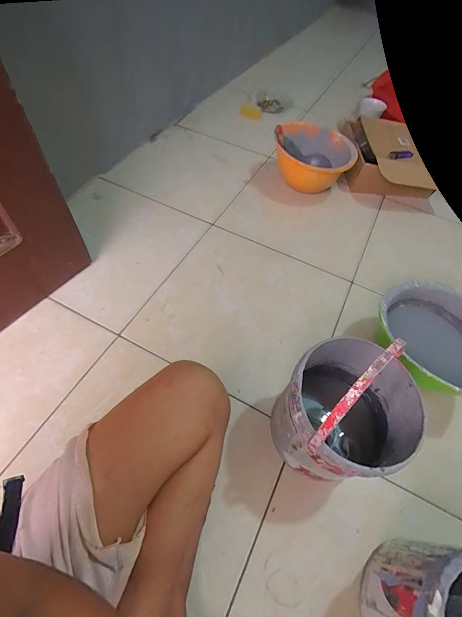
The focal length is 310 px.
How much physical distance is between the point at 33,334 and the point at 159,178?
1.963ft

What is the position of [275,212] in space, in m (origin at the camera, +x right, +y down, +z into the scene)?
(0.139, -0.298, 0.948)

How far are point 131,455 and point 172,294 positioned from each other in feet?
1.34

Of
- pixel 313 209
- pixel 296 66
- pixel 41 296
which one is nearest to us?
pixel 41 296

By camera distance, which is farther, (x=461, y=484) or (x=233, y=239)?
(x=233, y=239)

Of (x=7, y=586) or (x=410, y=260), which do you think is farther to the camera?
(x=410, y=260)

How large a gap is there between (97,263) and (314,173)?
26.28 inches

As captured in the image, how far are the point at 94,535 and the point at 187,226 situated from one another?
2.307 ft

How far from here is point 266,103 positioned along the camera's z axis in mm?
1412

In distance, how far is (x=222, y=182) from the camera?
1.01 m

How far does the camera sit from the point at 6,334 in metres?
0.64

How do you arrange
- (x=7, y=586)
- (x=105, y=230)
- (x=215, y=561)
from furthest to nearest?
(x=105, y=230), (x=215, y=561), (x=7, y=586)

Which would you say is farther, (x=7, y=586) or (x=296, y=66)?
(x=296, y=66)

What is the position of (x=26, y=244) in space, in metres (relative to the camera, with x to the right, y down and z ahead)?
(-0.380, -0.118, 0.569)

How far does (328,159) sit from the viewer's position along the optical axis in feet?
3.31

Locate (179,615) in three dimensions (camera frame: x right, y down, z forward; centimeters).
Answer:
(-6.5, 38.7, 38.6)

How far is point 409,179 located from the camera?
3.090 feet

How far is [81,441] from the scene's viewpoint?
0.39 m

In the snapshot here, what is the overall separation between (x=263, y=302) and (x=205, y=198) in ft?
1.50

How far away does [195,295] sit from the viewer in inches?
28.32

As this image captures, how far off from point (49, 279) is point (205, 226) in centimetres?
41.3

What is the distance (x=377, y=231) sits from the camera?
36.08 inches

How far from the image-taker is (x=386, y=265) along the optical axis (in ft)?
2.78
